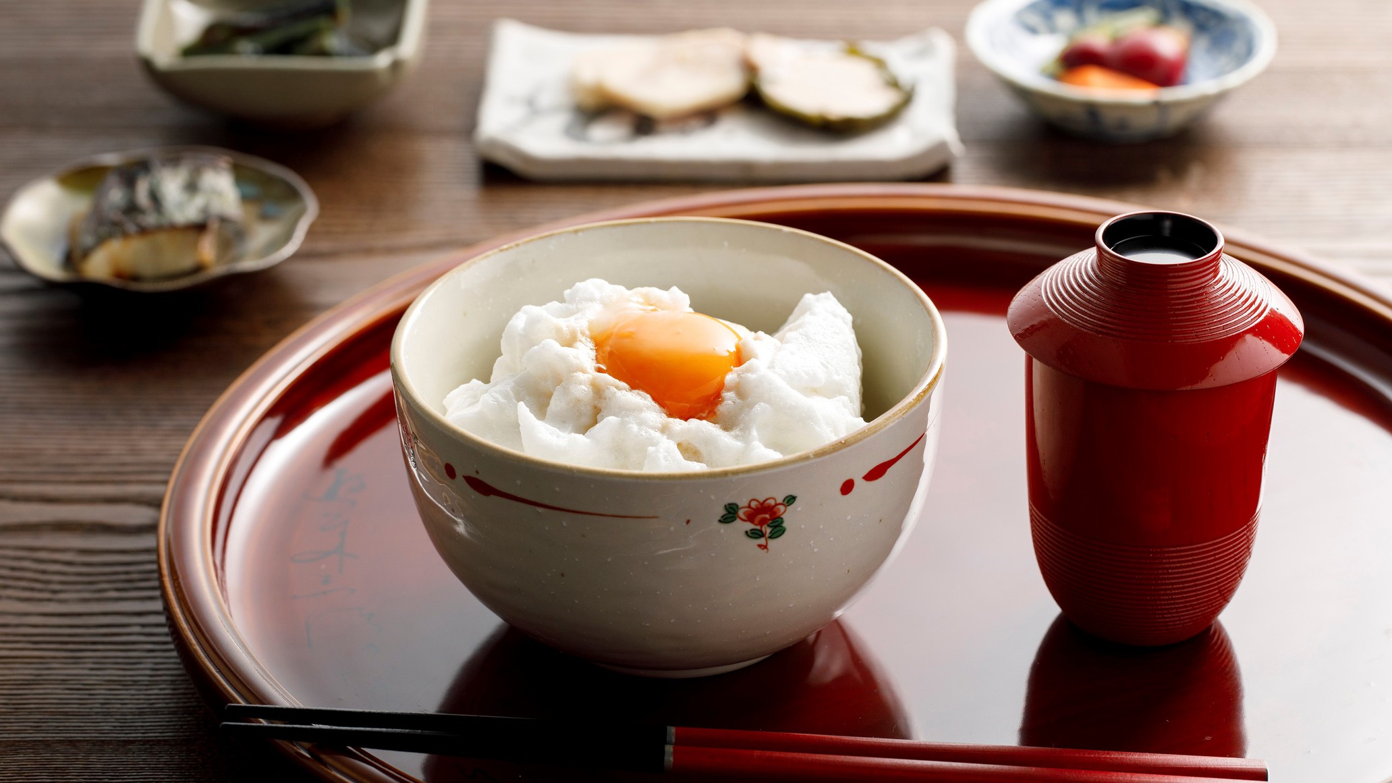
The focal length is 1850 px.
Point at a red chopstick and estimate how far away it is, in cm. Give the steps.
Pixel: (733, 747)
Opposite edges: (231, 730), (1258, 772)
Apparent size = sqrt((1258 - 231)**2 + (772 - 730)**2) = 1028 px
True size ~ 21.3 cm
Depth = focal length * true size / apparent size = 1850 * 21.3 / 1028 = 38.3 cm
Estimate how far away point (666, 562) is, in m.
0.38
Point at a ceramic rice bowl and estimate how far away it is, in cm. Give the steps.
Pixel: (671, 523)
Opposite edges: (408, 472), (934, 439)
Apparent size = sqrt((934 - 408)**2 + (472 - 439)**2) = 527 px
True size ~ 11.3 cm
Depth = focal length * true size / apparent size = 1850 * 11.3 / 527 = 39.7 cm
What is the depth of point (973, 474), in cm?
48.6
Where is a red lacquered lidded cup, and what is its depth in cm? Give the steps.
Pixel: (1149, 421)
Opposite edges: (1136, 642), (1161, 212)
Apparent size = sqrt((1161 - 1136)**2 + (642 - 212)**2) = 431 px
True size ~ 9.4 cm
Depth = focal length * true size / apparent size = 1850 * 9.4 / 431 = 40.3 cm
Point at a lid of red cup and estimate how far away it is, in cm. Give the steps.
Pixel: (1157, 310)
Opposite edges: (1012, 301), (1301, 320)
Apparent size = sqrt((1301 - 1012)**2 + (320 - 301)**2) = 290 px
True size ~ 6.2 cm
Depth = focal length * true size / apparent size = 1850 * 6.2 / 290 = 39.6 cm
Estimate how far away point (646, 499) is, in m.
0.37
